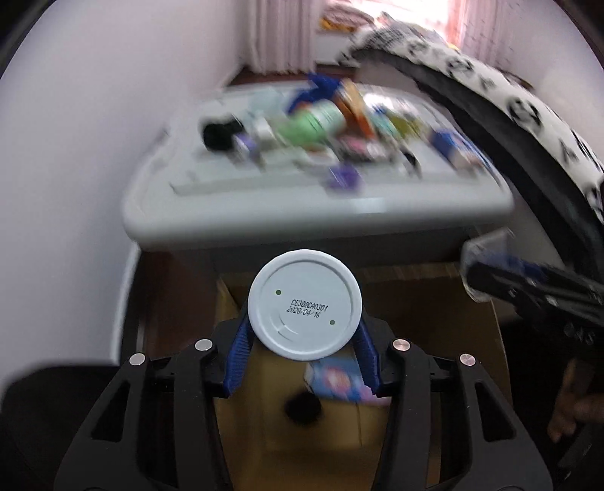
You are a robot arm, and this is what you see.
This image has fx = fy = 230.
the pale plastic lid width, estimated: 48 mm
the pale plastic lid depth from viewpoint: 94 mm
